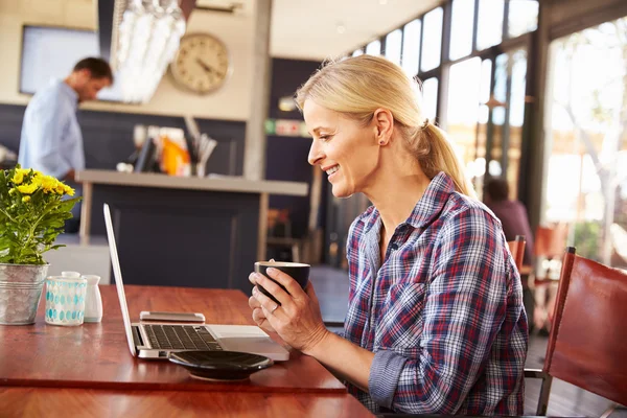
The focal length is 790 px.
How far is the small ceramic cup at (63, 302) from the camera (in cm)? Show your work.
Edges: (66, 275), (66, 326)
Actual size ≈ 9.4 cm
Apparent size = 326 − 275 = 51 px
Depth = focal length × actual size / apparent size = 790 × 9.4 / 51 = 145.6 cm
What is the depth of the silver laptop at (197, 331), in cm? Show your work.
Edges: (103, 208), (289, 359)
Actual size ≈ 39.4 cm
Apparent size = √((289 − 103)² + (359 − 208)²) = 240 px
Depth = focal length × actual size / apparent size = 790 × 39.4 / 240 = 129.7 cm
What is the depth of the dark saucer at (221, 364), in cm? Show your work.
Edges: (169, 361), (273, 361)
Actual size ≈ 13.7 cm
Apparent size = 273 − 169 = 104 px
Depth = focal length × actual size / apparent size = 790 × 13.7 / 104 = 104.1 cm
